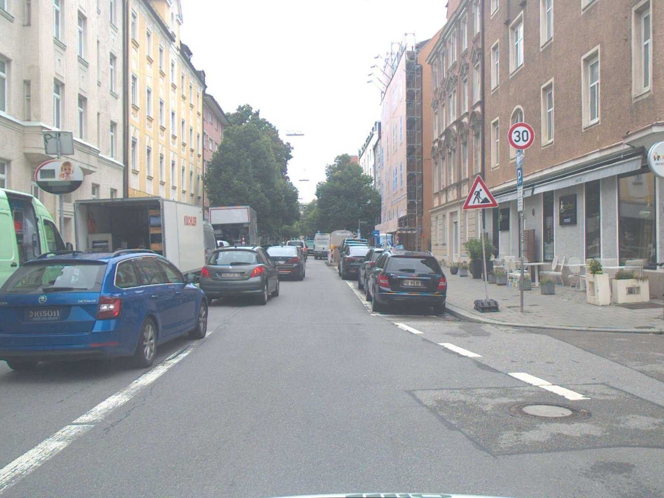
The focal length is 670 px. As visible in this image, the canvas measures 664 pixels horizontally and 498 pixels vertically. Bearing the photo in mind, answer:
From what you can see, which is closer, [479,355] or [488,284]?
[479,355]

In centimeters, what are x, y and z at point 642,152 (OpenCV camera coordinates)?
(781, -232, 1650)

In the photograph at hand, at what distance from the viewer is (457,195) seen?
38.4 m

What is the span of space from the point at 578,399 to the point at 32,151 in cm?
2487

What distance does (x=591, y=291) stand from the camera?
51.4 ft

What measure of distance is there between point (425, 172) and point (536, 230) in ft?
87.0

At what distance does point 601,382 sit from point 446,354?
2.48 meters

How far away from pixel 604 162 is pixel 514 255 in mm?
7772

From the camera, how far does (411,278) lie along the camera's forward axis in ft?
50.3

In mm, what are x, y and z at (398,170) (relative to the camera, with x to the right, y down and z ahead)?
(5497, -6223, 55383)

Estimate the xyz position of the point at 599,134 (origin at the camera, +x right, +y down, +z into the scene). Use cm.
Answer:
(776, -317, 1911)

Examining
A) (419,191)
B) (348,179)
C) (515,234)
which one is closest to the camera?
(515,234)

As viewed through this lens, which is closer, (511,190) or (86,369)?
(86,369)

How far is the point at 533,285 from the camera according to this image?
841 inches

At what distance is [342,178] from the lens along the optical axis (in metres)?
78.2

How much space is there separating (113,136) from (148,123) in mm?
7060

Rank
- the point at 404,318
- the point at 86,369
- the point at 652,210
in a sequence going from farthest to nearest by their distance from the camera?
1. the point at 652,210
2. the point at 404,318
3. the point at 86,369

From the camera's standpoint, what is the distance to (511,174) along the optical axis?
28.1 meters

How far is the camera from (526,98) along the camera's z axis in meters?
25.9

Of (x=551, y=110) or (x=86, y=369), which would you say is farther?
(x=551, y=110)

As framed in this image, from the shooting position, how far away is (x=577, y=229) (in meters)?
20.9

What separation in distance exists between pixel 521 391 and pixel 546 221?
1799cm

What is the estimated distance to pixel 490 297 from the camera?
60.2 feet
